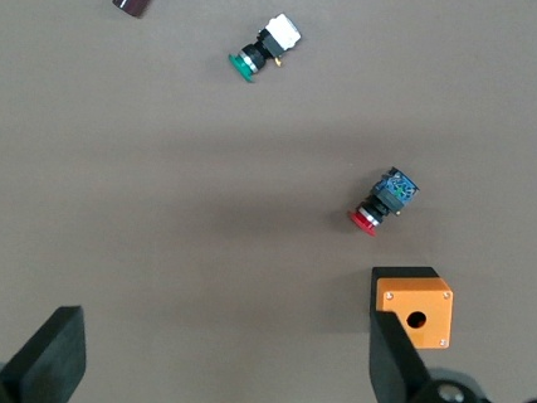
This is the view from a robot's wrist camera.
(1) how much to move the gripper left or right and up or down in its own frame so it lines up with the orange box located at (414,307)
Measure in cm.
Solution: 18.2 cm to the right and 16.6 cm down
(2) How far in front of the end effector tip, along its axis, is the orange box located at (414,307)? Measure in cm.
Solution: approx. 35.7 cm
